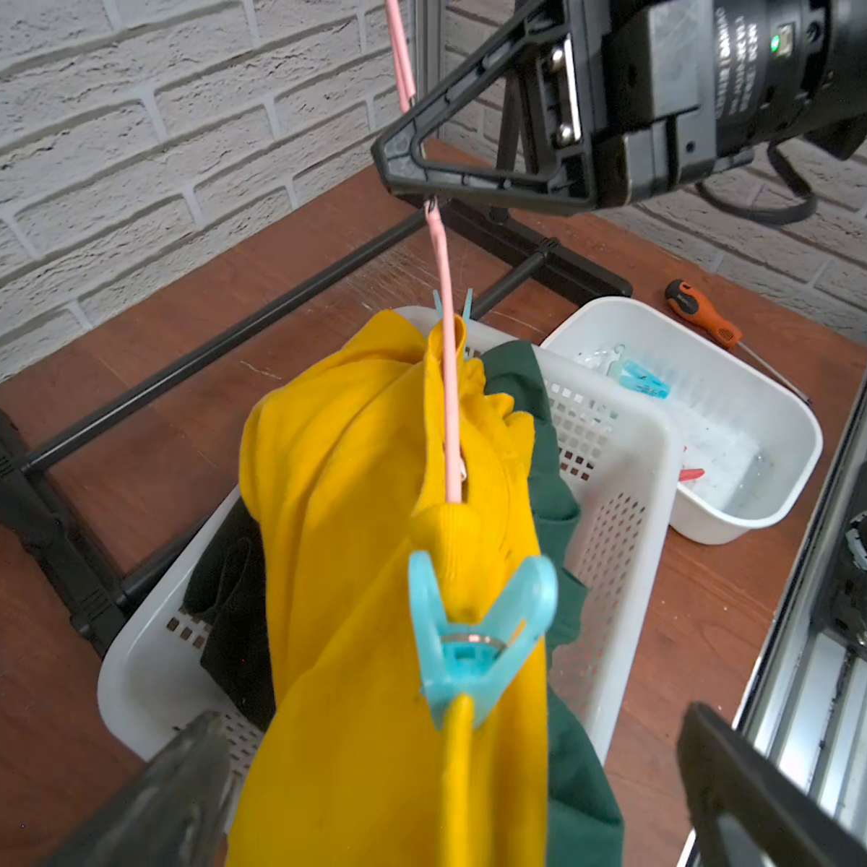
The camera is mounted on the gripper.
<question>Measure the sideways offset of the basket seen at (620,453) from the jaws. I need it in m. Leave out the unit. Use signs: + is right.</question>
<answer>+0.136</answer>
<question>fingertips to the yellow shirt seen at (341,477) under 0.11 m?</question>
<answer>no</answer>
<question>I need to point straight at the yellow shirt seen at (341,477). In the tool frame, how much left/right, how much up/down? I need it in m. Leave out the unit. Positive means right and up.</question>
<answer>-0.064, -0.047</answer>
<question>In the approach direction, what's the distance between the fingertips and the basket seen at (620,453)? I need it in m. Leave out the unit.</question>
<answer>0.299</answer>
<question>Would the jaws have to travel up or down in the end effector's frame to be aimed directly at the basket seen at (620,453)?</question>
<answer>down</answer>
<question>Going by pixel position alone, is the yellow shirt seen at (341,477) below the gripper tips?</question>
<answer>no</answer>
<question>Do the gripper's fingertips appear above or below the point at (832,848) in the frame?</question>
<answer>above</answer>
